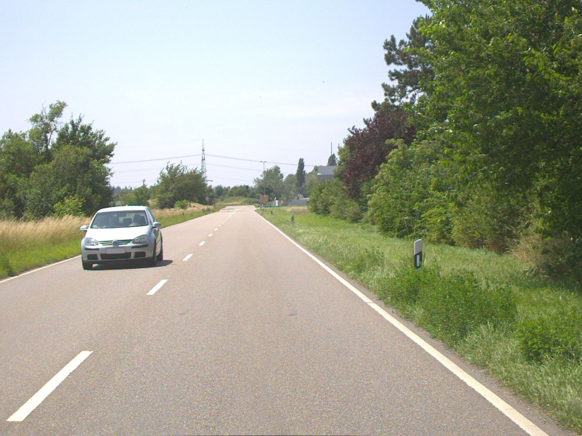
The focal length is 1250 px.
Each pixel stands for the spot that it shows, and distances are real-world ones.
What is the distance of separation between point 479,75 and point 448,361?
1336cm

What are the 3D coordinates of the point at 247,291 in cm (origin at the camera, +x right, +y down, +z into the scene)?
(-74, 125, 2117)

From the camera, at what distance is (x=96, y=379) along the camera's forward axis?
10.7 m

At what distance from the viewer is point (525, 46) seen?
66.5 feet

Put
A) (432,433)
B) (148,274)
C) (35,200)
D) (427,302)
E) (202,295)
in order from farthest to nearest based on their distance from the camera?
(35,200)
(148,274)
(202,295)
(427,302)
(432,433)

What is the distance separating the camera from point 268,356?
488 inches

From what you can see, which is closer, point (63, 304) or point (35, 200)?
point (63, 304)

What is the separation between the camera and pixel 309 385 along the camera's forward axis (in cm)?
1048

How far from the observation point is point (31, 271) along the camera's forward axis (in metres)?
29.2

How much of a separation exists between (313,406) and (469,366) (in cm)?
279

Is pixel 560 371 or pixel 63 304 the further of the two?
pixel 63 304

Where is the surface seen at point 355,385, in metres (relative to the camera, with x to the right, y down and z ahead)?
(0.54, 1.40, 10.51)

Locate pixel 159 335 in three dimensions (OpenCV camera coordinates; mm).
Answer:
(-1503, 1343, 14271)

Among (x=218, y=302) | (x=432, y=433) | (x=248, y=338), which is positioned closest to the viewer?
(x=432, y=433)

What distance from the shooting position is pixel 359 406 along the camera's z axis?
9473 mm

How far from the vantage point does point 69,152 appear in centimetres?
6635

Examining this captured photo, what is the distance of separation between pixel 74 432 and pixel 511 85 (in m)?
14.4

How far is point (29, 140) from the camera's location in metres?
68.2

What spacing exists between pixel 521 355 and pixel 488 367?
1.63 feet

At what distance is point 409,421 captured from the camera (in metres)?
8.80

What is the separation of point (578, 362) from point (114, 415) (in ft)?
12.7

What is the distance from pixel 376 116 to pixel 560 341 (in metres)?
59.2

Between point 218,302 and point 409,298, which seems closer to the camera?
point 409,298
